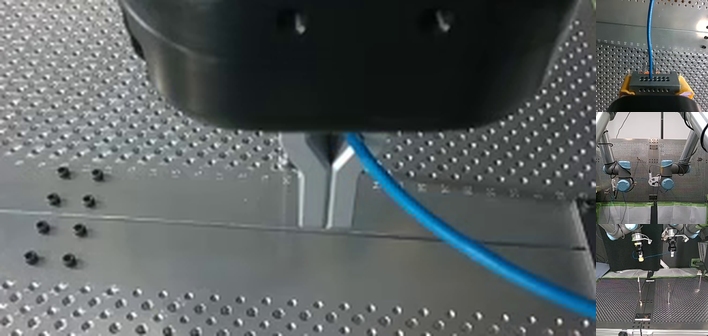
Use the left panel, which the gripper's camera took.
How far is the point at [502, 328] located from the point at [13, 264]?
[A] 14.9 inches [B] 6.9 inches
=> [A] 14.9 inches
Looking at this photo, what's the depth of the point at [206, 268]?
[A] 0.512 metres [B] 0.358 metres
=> [A] 0.512 metres
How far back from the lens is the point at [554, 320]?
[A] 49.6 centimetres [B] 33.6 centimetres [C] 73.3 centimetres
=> [A] 49.6 centimetres
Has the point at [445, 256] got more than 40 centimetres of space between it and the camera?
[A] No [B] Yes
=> [B] Yes
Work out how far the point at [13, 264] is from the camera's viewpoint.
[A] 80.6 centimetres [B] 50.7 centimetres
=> [B] 50.7 centimetres
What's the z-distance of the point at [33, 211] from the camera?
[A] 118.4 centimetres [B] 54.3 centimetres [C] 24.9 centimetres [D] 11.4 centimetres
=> [B] 54.3 centimetres
